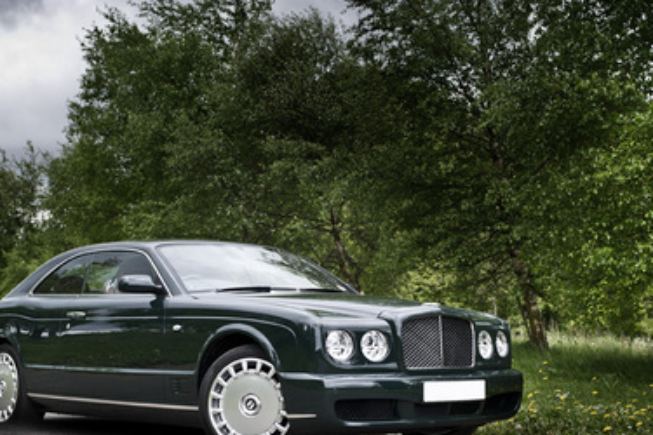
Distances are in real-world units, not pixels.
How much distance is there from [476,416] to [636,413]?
1805mm

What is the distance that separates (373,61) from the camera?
1859 centimetres

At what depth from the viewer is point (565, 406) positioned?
807 centimetres

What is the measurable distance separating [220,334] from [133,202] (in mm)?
22738

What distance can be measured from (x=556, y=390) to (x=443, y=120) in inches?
340

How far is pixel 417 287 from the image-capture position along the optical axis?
2735cm

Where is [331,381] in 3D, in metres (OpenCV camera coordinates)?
(0.03, 1.06, 5.76)

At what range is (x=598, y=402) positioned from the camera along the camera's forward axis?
28.2ft

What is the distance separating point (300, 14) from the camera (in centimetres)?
2293

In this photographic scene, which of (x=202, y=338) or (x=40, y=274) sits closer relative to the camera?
(x=202, y=338)

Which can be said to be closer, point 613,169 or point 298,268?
point 298,268

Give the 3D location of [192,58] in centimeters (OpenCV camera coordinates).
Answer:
(-406, -482, 2777)

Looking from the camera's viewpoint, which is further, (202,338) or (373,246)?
(373,246)

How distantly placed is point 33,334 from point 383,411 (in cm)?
379

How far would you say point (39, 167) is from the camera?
42.3 meters

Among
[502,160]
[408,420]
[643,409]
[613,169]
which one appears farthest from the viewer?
[502,160]

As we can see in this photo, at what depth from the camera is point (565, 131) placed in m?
15.4

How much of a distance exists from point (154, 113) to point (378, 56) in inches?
377

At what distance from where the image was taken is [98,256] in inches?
317

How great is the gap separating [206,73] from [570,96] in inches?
589

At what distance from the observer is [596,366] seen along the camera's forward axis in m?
11.8

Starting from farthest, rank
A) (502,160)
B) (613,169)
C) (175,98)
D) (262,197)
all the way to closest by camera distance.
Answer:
(175,98) > (262,197) > (502,160) > (613,169)

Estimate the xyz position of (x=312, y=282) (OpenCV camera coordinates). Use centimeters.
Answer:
(-12, 55, 753)
